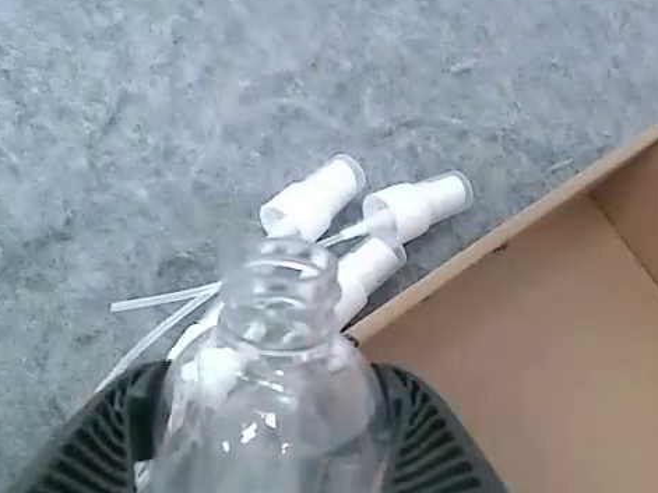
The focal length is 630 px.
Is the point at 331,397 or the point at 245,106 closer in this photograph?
the point at 331,397

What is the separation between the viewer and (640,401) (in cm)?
27.5

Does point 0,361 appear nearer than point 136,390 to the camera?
No

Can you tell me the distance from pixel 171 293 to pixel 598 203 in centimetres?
19.8

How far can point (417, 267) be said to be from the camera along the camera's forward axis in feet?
0.849

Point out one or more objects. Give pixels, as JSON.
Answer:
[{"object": "clear plastic bottle", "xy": [254, 483]}]

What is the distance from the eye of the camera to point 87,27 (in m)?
0.256

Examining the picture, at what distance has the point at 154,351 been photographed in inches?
8.75

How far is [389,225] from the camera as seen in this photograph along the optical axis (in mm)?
251

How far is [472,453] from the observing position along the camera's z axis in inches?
3.98

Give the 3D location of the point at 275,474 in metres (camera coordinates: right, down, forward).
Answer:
(-0.009, 0.040, 0.109)

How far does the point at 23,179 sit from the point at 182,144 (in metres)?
0.060

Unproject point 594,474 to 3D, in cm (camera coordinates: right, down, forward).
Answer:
(10.8, 9.3, 25.9)

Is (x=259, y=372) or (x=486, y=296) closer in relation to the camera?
(x=259, y=372)

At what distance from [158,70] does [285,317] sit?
17.6 cm

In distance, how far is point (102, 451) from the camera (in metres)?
0.098

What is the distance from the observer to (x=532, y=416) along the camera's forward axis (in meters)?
0.261

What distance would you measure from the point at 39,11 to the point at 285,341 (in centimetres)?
20.8
